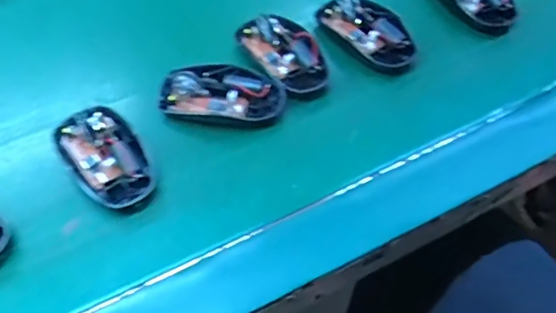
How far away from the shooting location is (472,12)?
517mm

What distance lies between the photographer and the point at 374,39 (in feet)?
1.607

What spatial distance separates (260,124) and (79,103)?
2.905 ft

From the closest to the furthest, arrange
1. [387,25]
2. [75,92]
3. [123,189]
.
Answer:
[123,189] < [387,25] < [75,92]

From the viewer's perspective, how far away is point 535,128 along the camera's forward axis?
0.444 m

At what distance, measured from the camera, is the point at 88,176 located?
404 millimetres

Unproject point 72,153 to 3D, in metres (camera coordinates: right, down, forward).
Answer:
(-0.166, -0.002, 0.420)

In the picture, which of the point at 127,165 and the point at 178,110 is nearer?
the point at 127,165

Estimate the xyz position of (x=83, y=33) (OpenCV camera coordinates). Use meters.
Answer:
(-0.418, -0.266, 1.130)

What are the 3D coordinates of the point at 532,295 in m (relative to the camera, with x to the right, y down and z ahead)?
(0.218, 0.119, 0.467)

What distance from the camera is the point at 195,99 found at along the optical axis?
45.2 cm

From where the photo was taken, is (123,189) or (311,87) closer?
(123,189)

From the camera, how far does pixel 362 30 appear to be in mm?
498

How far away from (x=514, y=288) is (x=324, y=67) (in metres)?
0.251

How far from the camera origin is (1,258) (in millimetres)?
366

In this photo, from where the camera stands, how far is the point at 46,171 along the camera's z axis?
0.416 meters

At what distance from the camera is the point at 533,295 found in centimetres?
46.7

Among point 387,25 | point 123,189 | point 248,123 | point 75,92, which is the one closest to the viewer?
point 123,189

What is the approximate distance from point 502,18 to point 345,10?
5.77 inches

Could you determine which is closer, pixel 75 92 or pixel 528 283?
pixel 528 283

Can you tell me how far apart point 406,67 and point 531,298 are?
0.225 metres

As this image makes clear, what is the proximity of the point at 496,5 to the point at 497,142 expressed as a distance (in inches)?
6.08

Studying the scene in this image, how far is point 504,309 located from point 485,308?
0.052ft
